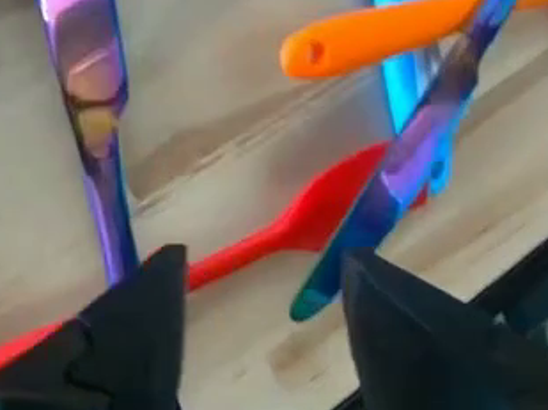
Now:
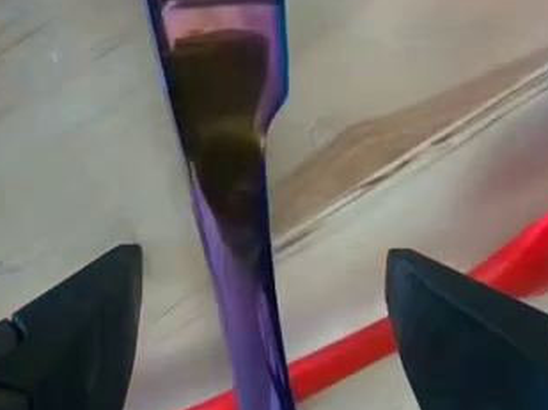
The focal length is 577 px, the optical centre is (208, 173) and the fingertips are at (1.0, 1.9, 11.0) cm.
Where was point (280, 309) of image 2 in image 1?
[137, 243]
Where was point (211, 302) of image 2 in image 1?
[95, 237]
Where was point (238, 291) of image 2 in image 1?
[111, 225]
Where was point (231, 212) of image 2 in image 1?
[98, 173]
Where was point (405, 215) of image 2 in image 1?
[221, 191]
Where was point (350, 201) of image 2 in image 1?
[185, 181]
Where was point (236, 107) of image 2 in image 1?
[102, 109]
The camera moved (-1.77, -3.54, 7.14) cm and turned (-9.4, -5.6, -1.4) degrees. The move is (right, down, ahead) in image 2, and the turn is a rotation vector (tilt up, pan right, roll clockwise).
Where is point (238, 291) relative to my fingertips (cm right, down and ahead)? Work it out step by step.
In image 1: (111, 225)
Lens distortion: small
Without the rotation = (111, 225) rotated by (9.4, 5.6, 1.4) degrees = (168, 128)
Shift in y = 128 - 291 = -163 px
Pixels from centre = 128 - 173 = -45 px
Depth = (focal length · move down - pixels from centre · move ahead) / shift = (577 · (-3.54) - (-45) · 7.14) / (-163) = (-2042.58 - (-321.3)) / (-163) = -1721.28 / (-163) = 10.6 cm
Right of the camera = (x - centre x) · depth / focal length = (238 - 208) · 10.6 / 577 = 0.6 cm
Down from the camera = (y - centre y) · depth / focal length = (291 - 173) · 10.6 / 577 = 2.2 cm
Offset = (right, down, depth) - fingertips = (0.6, 2.2, 10.6) - (1.0, 1.9, 11.0) = (-0.4, 0.3, -0.4) cm
Is that point where the fingertips would close? yes
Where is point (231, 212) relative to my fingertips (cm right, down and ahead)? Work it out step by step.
In image 1: (98, 173)
Lens distortion: small
Without the rotation = (98, 173) rotated by (9.4, 5.6, 1.4) degrees = (156, 76)
Shift in y = 76 - 212 = -136 px
Pixels from centre = 76 - 173 = -97 px
Depth = (focal length · move down - pixels from centre · move ahead) / shift = (577 · (-3.54) - (-97) · 7.14) / (-136) = (-2042.58 - (-692.58)) / (-136) = -1350 / (-136) = 9.9 cm
Right of the camera = (x - centre x) · depth / focal length = (231 - 208) · 9.9 / 577 = 0.4 cm
Down from the camera = (y - centre y) · depth / focal length = (212 - 173) · 9.9 / 577 = 0.7 cm
Offset = (right, down, depth) - fingertips = (0.4, 0.7, 9.9) - (1.0, 1.9, 11.0) = (-0.6, -1.2, -1.1) cm
Is that point where the fingertips would close? maybe
